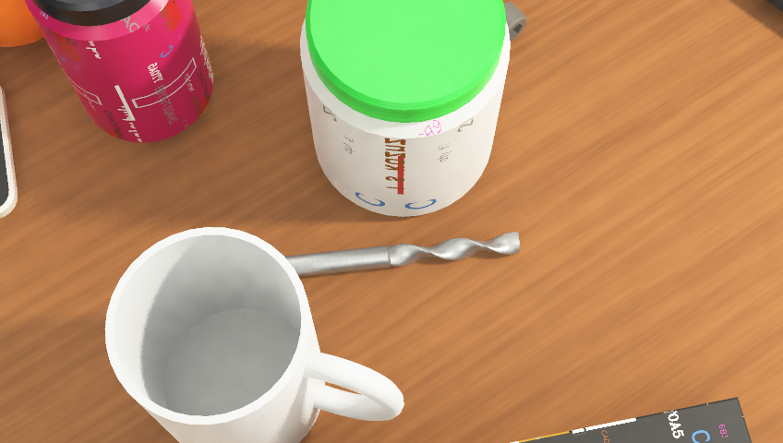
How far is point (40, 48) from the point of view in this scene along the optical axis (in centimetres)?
56.0

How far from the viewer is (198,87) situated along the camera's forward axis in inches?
20.59

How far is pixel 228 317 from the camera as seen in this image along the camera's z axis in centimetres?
50.8

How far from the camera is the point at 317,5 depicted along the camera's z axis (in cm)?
44.0

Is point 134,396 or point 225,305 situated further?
point 225,305

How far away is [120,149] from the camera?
0.541 meters

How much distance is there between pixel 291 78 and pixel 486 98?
139 millimetres

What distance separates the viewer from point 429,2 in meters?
0.441

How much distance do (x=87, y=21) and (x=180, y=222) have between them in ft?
0.396

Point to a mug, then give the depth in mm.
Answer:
[230, 344], 504 mm

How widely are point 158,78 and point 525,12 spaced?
189 millimetres

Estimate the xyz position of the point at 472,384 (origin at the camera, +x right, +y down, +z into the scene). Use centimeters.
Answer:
(3.5, 7.1, 50.2)

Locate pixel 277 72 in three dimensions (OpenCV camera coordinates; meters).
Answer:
(-0.055, -0.072, 0.556)

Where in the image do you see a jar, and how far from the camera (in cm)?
(403,97), 42.7 cm

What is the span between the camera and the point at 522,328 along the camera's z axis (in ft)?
1.675

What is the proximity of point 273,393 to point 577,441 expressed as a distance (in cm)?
13.0

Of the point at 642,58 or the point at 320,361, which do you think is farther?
the point at 642,58

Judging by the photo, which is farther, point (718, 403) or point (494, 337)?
point (494, 337)

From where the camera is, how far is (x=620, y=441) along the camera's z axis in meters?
0.453
